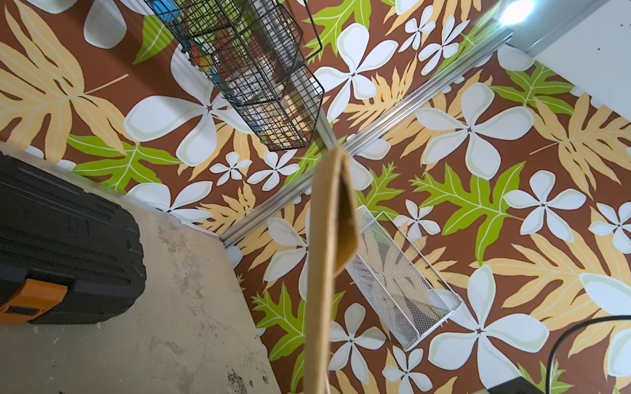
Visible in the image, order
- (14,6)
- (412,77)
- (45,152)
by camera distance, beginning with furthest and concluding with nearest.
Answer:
(412,77), (45,152), (14,6)

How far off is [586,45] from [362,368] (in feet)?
2.947

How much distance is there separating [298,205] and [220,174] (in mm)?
253

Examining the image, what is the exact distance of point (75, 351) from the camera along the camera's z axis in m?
0.333

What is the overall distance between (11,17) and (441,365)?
830 mm

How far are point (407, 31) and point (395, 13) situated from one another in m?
0.067

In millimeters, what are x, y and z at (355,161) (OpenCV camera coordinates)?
(109, -93, 866)

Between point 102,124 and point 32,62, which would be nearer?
point 32,62

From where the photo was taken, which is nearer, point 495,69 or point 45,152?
point 45,152

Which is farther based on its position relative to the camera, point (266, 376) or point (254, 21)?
point (266, 376)

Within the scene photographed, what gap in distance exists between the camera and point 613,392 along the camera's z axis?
1.828ft

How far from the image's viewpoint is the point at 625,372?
0.560 m

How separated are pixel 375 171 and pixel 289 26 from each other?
45.3 cm

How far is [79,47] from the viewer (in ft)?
1.270

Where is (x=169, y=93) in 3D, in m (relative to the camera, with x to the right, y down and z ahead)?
(-0.232, -0.154, 0.495)

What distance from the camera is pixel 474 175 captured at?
746mm

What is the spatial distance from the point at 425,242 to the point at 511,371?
26.7 centimetres

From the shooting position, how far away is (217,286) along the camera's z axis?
2.199 ft

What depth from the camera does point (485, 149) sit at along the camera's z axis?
75.9cm

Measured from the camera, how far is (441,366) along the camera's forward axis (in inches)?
25.52

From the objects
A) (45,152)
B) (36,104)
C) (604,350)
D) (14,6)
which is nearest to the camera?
(14,6)

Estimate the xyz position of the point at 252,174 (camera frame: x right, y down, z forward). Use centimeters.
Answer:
(-15.0, -5.1, 75.3)

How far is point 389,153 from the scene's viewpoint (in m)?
0.839
